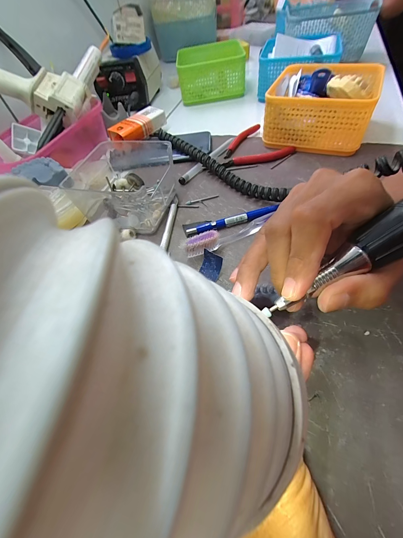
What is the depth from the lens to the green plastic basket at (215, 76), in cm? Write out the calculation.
Opposite edges: (178, 78), (245, 66)
True size across the line of sight ≈ 14.0 cm
Size in the image = √((245 − 178)² + (78 − 66)²) = 68 px
Focal length ≈ 240 px
Distance = focal length × true size ÷ size in the image = 240 × 14.0 ÷ 68 = 49.4 cm
